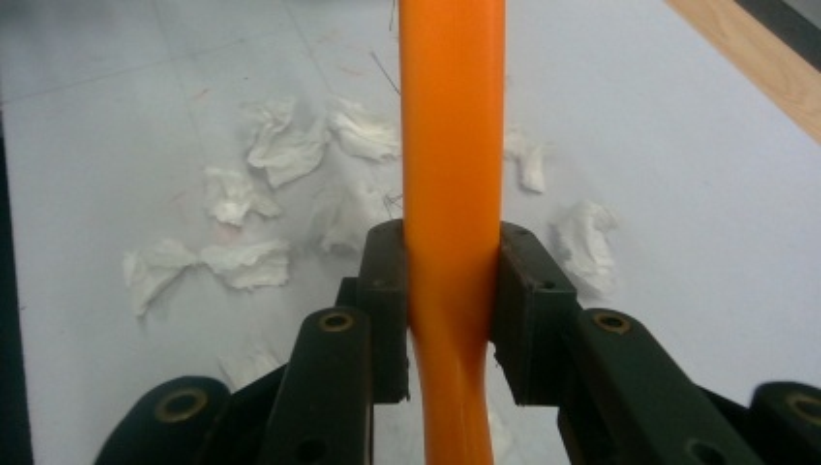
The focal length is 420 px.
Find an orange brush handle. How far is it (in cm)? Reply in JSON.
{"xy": [452, 41], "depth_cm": 8.1}
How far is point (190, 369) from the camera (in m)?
0.205
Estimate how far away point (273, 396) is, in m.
0.068
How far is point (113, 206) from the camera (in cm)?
24.2
